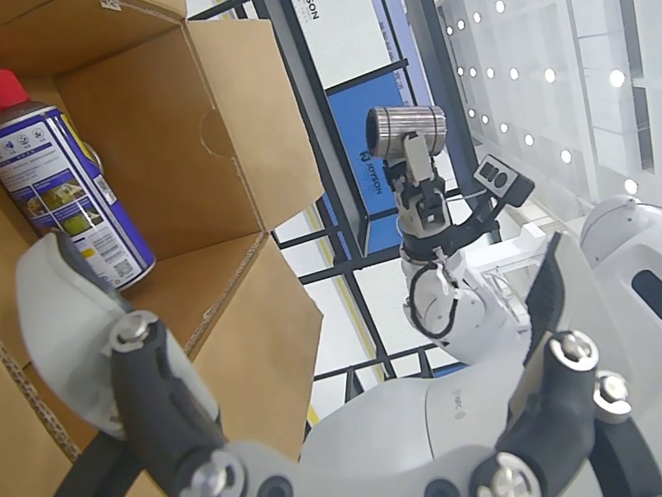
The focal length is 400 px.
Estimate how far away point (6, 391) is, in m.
0.127
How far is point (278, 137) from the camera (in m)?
0.468
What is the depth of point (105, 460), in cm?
7.9
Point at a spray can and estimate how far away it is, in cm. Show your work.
Pixel: (51, 174)
Opposite edges: (18, 207), (92, 151)
Size in pixels = √((92 − 18)² + (207 − 151)²) = 93 px
True size ≈ 6.9 cm
Distance = focal length × true size ÷ size in pixels = 400 × 6.9 ÷ 93 = 29.7 cm
